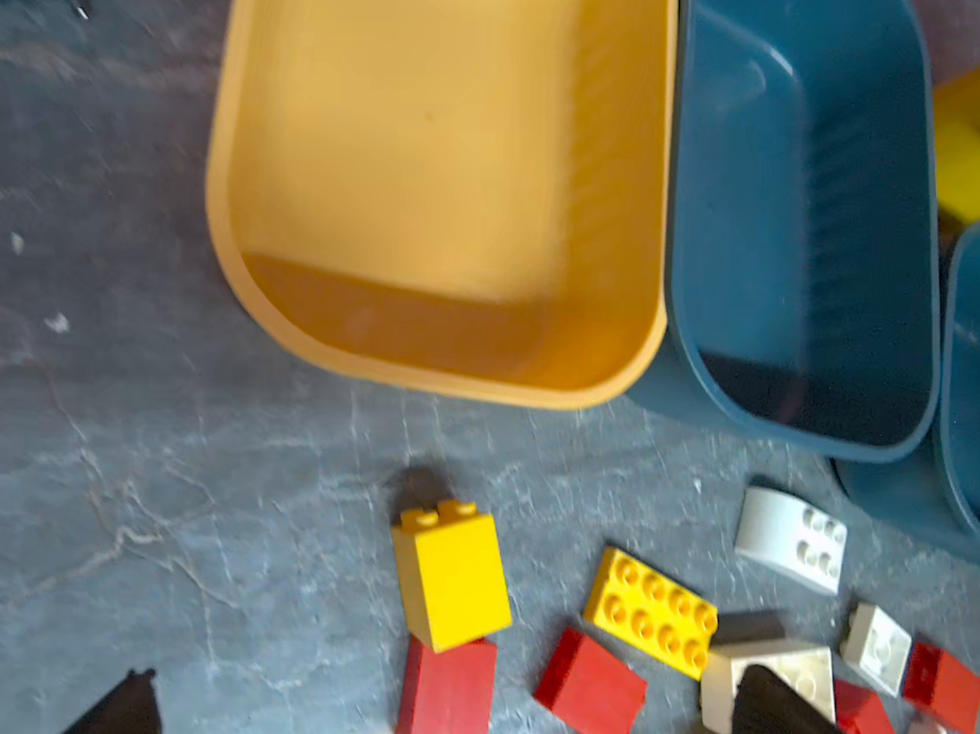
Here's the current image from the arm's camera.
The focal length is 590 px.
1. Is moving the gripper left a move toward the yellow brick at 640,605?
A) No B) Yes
A
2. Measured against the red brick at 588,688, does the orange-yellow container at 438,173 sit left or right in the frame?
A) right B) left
B
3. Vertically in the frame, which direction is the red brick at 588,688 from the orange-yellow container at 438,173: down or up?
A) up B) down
B
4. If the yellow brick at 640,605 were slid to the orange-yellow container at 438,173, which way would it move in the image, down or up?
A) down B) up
B
